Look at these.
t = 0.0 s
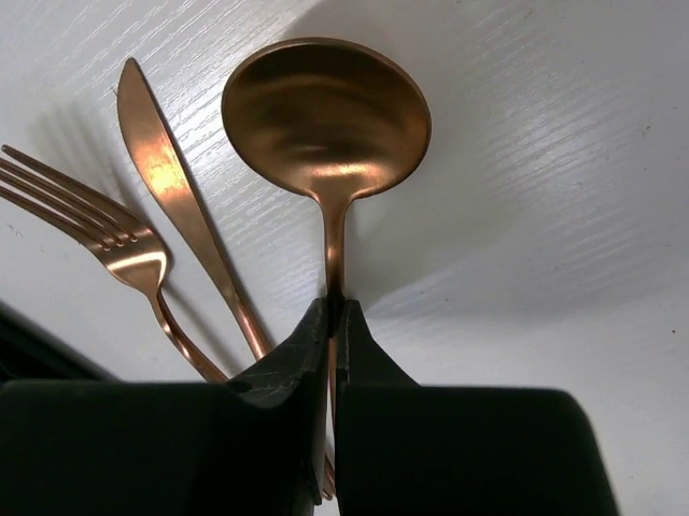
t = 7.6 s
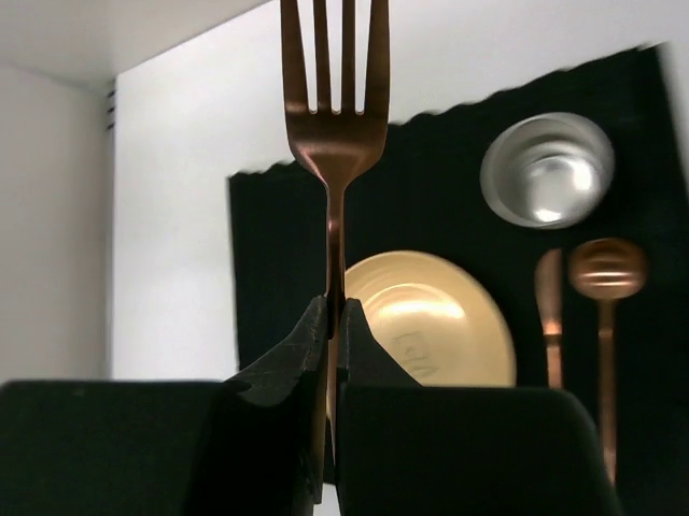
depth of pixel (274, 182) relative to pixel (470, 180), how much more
Estimated 11.4 cm.
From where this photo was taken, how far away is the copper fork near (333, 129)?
12.1 cm or so.
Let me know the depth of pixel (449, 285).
Looks like 38.1 cm.
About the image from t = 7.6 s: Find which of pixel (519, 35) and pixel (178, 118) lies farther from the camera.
Pixel (178, 118) is deeper.
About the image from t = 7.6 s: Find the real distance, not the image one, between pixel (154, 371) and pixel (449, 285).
Somewhere around 46.5 cm.
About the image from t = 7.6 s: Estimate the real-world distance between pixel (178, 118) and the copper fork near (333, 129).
Somewhere around 58.1 cm.
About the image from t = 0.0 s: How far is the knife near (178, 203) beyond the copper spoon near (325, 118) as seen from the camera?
Looks like 2.5 cm.
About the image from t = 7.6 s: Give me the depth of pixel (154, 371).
Around 61.3 cm.
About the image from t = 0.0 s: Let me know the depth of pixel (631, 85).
10.1 cm or so.
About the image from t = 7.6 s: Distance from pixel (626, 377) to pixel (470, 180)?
I'd say 20.5 cm.
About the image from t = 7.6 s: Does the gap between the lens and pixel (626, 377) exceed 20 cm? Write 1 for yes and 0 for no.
1
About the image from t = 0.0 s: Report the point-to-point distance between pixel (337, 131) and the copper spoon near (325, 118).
0.4 cm
